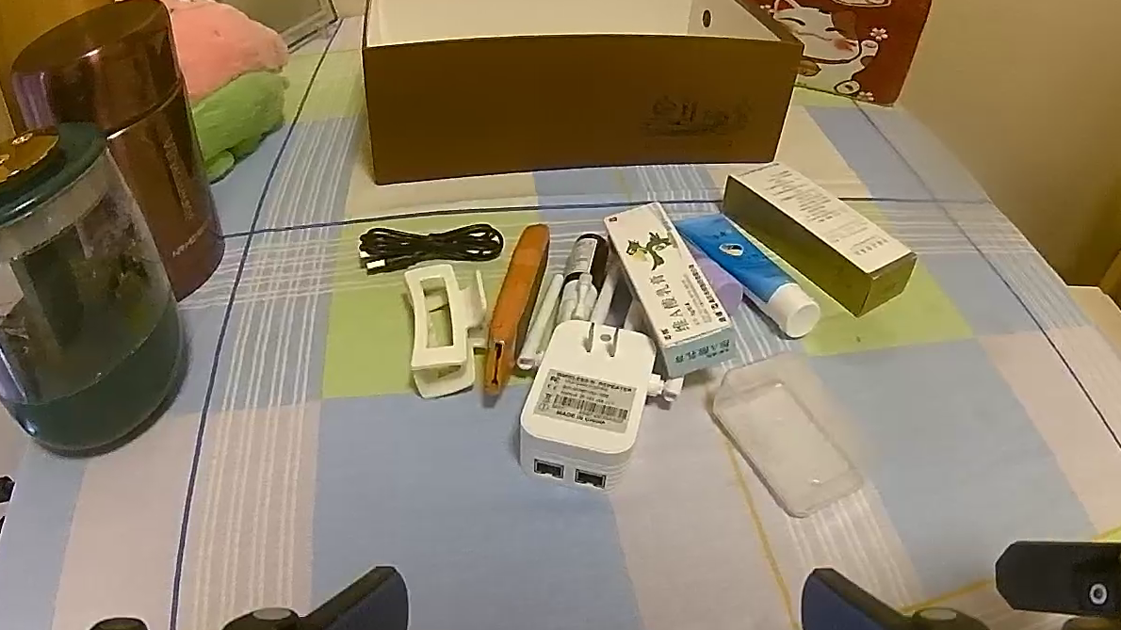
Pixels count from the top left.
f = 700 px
1. Viewing this photo on a small screen that starts at the top and scrolls down, which of the white charger or the blue tube comes into view first?
the blue tube
2. A list of the two items meant to run from left to right was accidentally written right to left. Which item heads that mistaken list, the brown canister or the blue tube?
the blue tube
3. Suppose two grippers wait at opposite side edges of the image. Which one, left or right, has the longer reach to the brown canister?
right
